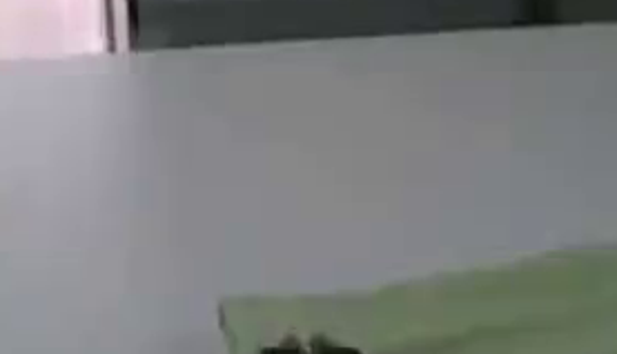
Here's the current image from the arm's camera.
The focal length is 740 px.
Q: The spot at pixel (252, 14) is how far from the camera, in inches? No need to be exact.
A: 59 inches
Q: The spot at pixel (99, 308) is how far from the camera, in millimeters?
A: 289 millimeters
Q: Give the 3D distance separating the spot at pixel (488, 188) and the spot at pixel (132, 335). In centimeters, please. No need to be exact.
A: 21 centimeters
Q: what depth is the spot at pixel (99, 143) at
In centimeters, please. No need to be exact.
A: 42 centimeters
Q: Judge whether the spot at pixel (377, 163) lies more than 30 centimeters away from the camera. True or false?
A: true
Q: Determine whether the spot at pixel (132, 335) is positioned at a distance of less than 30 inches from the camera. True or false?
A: true
